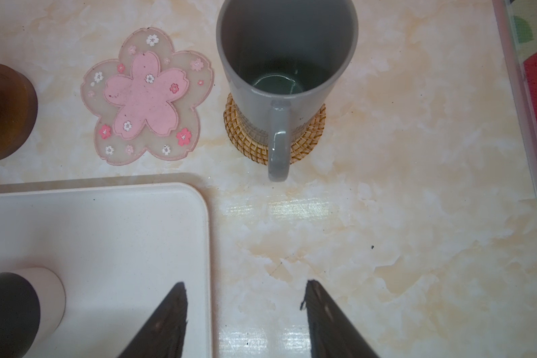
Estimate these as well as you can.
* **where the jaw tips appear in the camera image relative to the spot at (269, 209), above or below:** Below.
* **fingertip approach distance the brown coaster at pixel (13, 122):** 18.8 cm.
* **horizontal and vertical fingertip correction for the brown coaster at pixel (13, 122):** 25.7 cm left, then 1.4 cm up.
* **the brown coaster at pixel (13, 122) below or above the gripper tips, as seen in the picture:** Above.
